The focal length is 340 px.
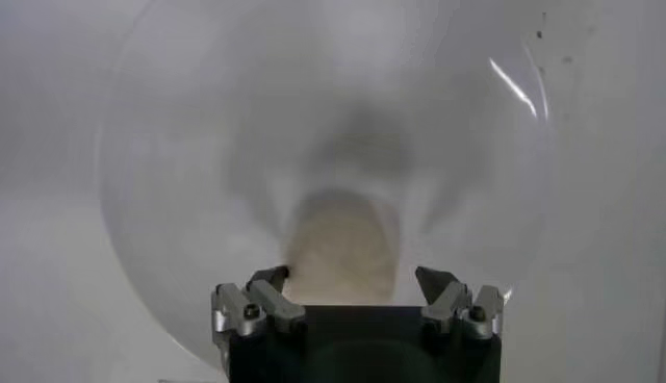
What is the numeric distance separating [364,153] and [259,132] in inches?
3.06

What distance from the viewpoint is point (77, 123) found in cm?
23.0

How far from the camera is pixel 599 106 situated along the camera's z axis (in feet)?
0.93

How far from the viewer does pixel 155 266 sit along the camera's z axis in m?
0.24

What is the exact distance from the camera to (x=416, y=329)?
0.15 metres

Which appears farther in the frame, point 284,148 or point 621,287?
point 621,287

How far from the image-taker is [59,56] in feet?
0.74

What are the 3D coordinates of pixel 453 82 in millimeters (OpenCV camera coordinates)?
(88, -84, 258)

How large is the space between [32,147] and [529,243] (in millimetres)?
375

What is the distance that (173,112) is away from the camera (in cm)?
22.8

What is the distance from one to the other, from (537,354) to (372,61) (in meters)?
0.28

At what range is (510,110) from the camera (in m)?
0.26

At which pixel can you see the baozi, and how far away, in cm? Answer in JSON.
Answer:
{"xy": [342, 245], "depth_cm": 25.2}

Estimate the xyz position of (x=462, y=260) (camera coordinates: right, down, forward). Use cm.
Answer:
(10.0, 5.4, 27.1)

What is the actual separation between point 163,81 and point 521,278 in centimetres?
31.0

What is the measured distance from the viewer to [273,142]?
0.796 feet
